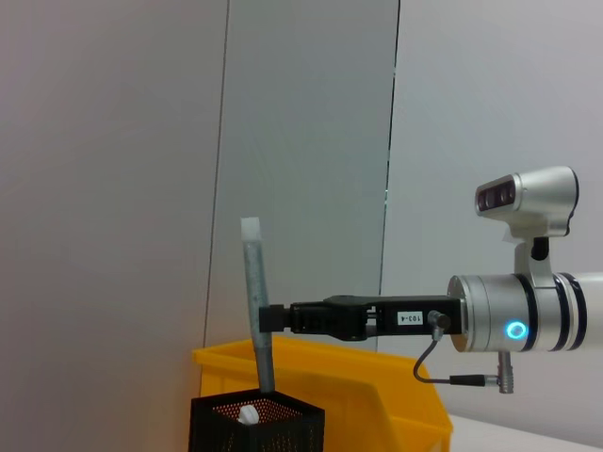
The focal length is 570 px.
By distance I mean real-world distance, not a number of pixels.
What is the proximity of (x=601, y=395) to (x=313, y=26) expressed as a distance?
23.96 inches

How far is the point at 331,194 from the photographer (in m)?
0.784

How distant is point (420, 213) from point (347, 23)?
304 mm

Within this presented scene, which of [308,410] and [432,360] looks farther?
[432,360]

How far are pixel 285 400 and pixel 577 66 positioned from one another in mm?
633

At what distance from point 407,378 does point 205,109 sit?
0.335 metres

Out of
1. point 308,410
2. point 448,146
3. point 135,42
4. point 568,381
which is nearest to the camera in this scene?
point 308,410

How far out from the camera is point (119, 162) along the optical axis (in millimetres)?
487

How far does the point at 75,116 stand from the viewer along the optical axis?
1.479 ft

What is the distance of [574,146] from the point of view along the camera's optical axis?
31.17 inches

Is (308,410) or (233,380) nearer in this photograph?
(308,410)

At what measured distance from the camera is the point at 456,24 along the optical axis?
2.893 feet

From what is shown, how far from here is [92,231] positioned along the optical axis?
46.8 cm

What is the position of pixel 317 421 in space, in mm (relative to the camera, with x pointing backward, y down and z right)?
(-411, 138, 16)

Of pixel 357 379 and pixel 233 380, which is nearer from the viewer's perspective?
pixel 233 380

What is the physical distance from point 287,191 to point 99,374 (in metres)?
0.313

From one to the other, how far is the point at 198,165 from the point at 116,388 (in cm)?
21.9

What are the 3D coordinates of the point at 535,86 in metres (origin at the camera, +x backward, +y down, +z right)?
(-0.820, -0.201, 0.340)

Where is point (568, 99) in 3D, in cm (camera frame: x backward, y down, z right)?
(-79.7, -17.8, 37.6)

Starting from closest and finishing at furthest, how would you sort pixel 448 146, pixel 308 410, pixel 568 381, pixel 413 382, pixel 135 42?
1. pixel 308 410
2. pixel 135 42
3. pixel 413 382
4. pixel 568 381
5. pixel 448 146

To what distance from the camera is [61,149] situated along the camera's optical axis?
1.451ft

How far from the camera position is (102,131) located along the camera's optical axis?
1.547 feet

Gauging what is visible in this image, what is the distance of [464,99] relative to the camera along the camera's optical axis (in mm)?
870
